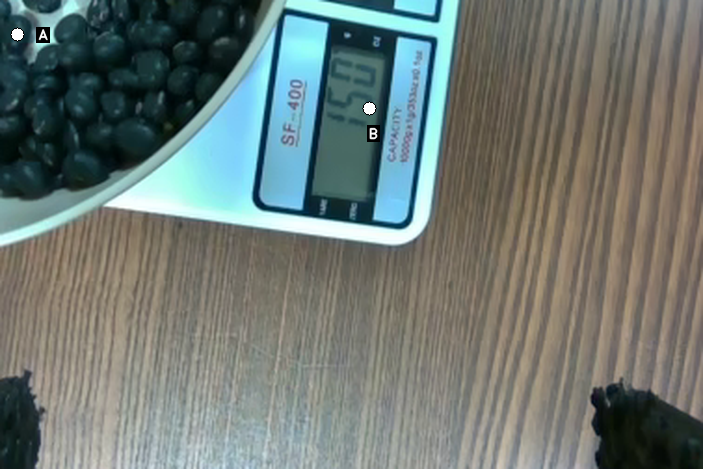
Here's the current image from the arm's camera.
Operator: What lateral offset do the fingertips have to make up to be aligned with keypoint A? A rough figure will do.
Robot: 9 cm to the left
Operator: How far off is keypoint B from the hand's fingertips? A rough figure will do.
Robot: 13 cm
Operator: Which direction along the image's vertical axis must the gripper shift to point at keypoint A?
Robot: up
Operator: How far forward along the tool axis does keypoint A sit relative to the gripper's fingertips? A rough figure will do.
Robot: 10 cm
